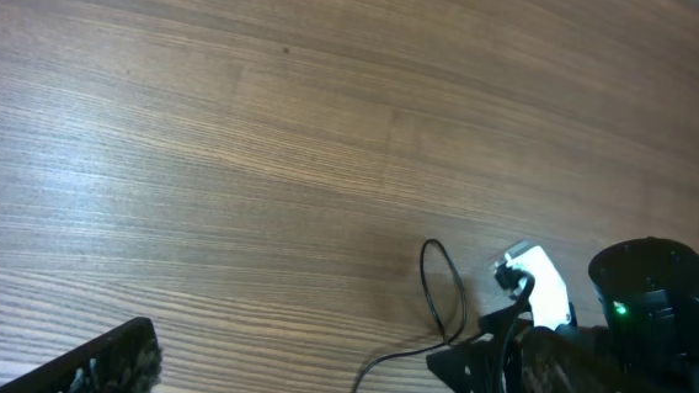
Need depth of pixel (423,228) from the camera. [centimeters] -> 43.3 centimeters
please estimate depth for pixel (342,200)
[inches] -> 16.1 inches
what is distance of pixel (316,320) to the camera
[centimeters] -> 38.9 centimeters
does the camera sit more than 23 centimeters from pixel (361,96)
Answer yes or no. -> yes
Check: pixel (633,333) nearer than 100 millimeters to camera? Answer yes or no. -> no
